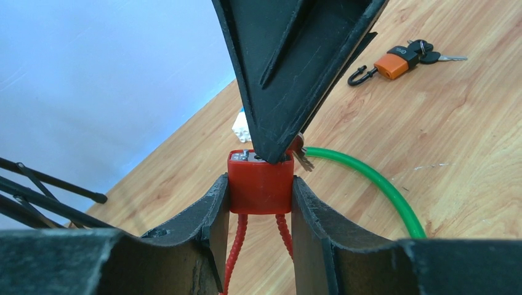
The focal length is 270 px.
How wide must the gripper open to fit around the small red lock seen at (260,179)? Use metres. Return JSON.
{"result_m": 0.032}
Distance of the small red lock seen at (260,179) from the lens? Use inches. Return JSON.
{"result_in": 5.1}
